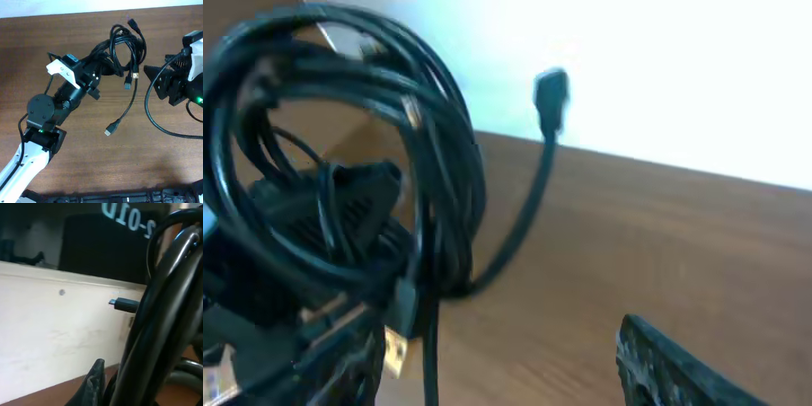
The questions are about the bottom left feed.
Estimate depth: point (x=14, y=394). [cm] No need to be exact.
It's roughly 56 cm from the lens.
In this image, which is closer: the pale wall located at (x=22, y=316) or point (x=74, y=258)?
I'd say the pale wall located at (x=22, y=316).
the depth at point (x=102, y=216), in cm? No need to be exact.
That's 66 cm.
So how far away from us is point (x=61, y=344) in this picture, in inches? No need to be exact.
25 in or so.
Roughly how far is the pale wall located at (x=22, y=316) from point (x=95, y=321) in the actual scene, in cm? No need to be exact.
Somewhere around 28 cm.
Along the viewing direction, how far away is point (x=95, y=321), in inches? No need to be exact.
Roughly 28 in.
